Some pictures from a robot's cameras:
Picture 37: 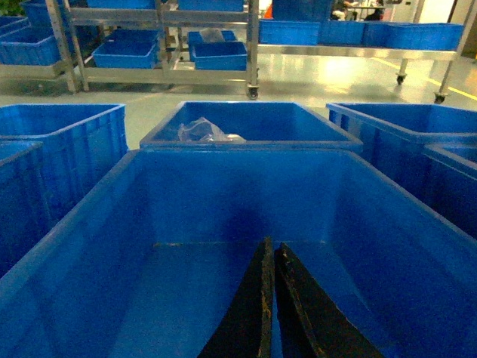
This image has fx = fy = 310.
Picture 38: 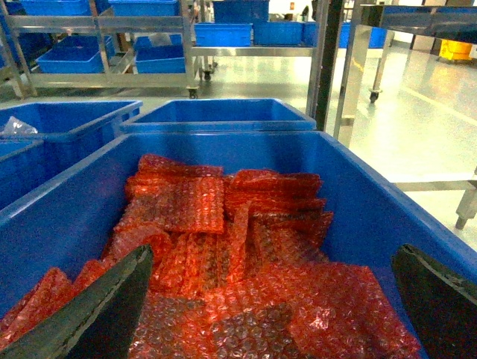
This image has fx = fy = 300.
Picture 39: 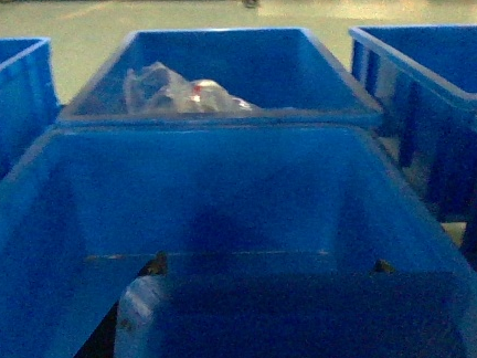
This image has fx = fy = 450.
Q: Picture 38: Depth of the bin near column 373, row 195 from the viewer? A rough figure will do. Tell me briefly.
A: Looks like 31 centimeters.
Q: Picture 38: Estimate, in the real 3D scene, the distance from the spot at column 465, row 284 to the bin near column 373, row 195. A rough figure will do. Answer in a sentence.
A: It's about 24 centimeters.
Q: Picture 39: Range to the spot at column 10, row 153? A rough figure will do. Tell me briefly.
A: Around 70 centimeters.
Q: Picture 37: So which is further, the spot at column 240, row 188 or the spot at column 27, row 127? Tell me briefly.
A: Looks like the spot at column 27, row 127.
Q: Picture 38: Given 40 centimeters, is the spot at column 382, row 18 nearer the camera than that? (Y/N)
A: N
